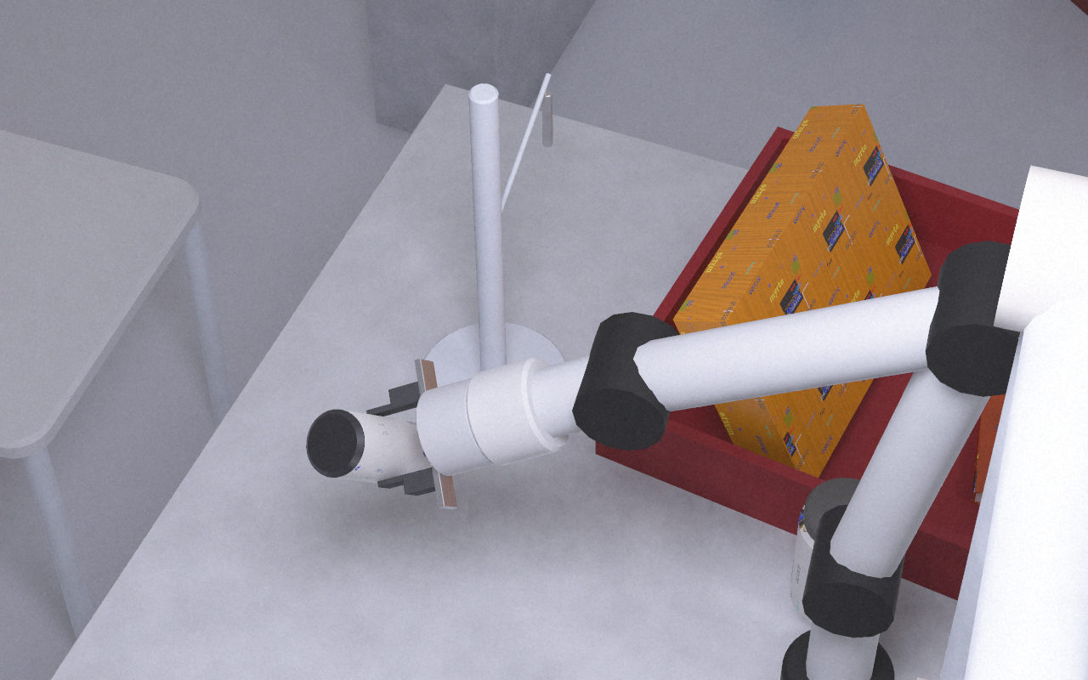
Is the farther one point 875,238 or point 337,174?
point 337,174

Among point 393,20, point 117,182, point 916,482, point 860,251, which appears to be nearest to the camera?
point 916,482

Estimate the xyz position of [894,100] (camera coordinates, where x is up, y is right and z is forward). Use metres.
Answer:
(0.368, 0.540, 3.425)

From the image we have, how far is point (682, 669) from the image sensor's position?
1.88m

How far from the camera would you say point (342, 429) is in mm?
1710

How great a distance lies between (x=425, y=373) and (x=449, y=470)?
8.1 cm

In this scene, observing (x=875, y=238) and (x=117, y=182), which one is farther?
(x=117, y=182)

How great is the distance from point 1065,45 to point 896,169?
1449 mm

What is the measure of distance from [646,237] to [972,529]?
0.46 m

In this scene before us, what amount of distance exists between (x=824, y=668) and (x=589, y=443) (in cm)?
35.0

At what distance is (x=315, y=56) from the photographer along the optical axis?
3.50 meters

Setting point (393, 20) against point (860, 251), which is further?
point (393, 20)

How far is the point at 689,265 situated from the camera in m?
2.09

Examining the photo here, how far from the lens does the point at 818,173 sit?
1.98 metres

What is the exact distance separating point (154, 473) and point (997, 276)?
1.71m

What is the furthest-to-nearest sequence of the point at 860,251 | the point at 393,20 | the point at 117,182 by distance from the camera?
1. the point at 393,20
2. the point at 117,182
3. the point at 860,251

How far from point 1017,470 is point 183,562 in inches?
36.76

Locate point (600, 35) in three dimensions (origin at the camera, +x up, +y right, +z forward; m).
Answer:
(0.483, 0.090, 3.530)

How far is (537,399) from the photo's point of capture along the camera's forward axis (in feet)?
5.51

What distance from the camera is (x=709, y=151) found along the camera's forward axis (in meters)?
3.35

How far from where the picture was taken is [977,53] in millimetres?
3495

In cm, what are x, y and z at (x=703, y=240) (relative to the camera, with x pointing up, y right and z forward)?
(9.4, 15.1, 211.0)

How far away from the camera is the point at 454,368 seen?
2.09 metres
